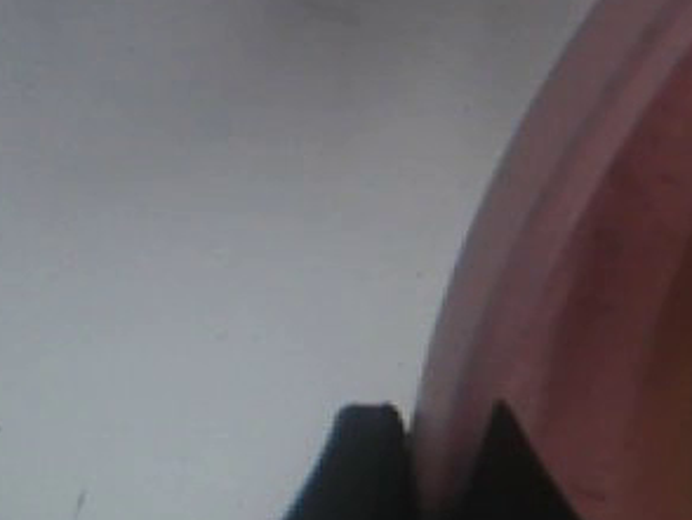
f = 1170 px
depth to the spot at <617, 490>	12.9 cm.
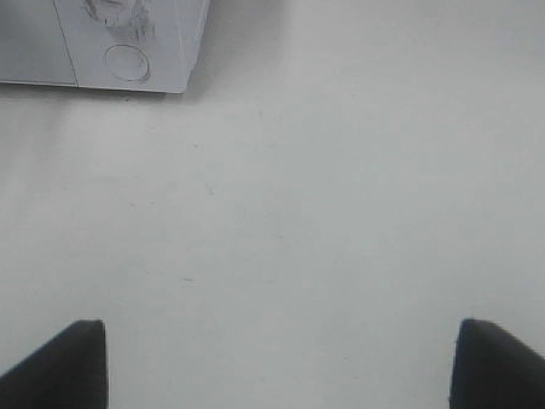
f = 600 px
depth to the spot at <103, 115>	52.7 cm.
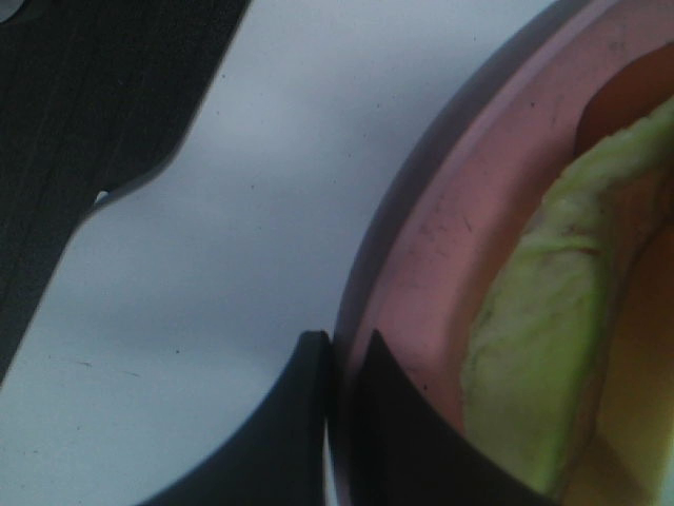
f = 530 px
depth to the spot at <248, 155>	24.7 cm.
